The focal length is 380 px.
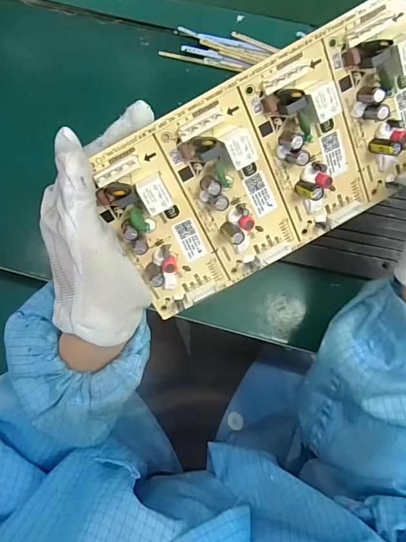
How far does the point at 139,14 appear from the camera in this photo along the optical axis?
1.286 ft

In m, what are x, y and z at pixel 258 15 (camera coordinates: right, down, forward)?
(0.062, -0.285, 0.397)

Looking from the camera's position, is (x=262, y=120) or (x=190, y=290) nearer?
(x=262, y=120)

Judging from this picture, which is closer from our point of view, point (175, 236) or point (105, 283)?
point (105, 283)

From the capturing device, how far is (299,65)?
0.21 meters

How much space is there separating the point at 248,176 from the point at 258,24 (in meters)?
0.26

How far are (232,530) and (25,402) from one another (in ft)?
0.47

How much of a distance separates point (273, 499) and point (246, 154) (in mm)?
255

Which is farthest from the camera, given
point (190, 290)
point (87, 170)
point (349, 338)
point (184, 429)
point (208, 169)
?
point (184, 429)

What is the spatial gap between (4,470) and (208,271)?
18.5 cm

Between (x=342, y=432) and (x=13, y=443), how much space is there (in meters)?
0.25

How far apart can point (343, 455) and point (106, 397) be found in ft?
0.66

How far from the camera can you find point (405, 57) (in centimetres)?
21.4

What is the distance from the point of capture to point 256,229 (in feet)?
0.85

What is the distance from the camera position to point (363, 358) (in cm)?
28.8

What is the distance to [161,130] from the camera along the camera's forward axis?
21.3cm

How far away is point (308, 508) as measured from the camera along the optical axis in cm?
28.8

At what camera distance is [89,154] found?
0.692 feet

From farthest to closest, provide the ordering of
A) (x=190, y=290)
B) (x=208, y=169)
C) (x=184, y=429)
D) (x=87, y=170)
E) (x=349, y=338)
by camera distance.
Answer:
(x=184, y=429)
(x=349, y=338)
(x=190, y=290)
(x=208, y=169)
(x=87, y=170)

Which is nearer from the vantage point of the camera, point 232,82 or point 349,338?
point 232,82

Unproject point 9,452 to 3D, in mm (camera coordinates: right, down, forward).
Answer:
(-131, 120, 259)

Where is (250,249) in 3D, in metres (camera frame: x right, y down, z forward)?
(0.032, -0.016, 0.266)

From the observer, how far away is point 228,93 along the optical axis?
0.697ft
